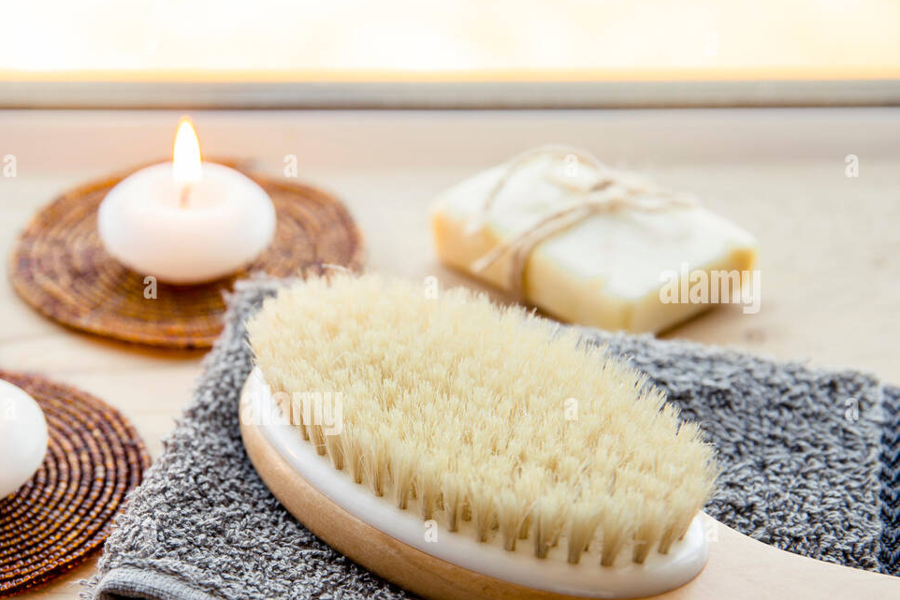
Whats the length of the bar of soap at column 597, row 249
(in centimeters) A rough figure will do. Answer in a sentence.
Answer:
The overall length of the bar of soap at column 597, row 249 works out to 9 cm.
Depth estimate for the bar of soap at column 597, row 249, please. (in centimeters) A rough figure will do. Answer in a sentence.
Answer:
Seen from the camera, the bar of soap at column 597, row 249 lies at a depth of 46 cm.
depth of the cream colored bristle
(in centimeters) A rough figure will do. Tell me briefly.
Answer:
The cream colored bristle sits 37 cm from the camera.
